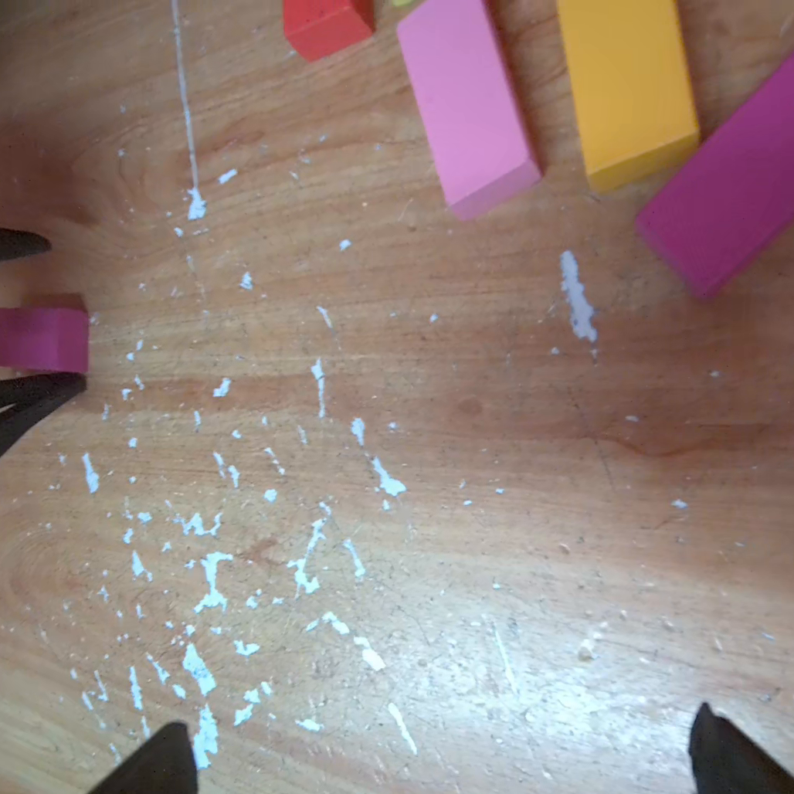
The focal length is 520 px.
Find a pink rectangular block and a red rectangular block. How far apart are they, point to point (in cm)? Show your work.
Pink rectangular block: at (39, 336), depth ≈ 25.9 cm
Red rectangular block: at (328, 36), depth ≈ 19.3 cm
Difference in the image plane ≈ 18.2 cm
Depth difference = 25.9 − 19.3 = 6.6 cm
Total distance = √(difference in the image plane² + depth difference²) = √(18.2² + 6.6²) = 19.4 cm
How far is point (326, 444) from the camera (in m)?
0.21
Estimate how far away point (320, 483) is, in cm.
21.1
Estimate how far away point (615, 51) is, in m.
0.14
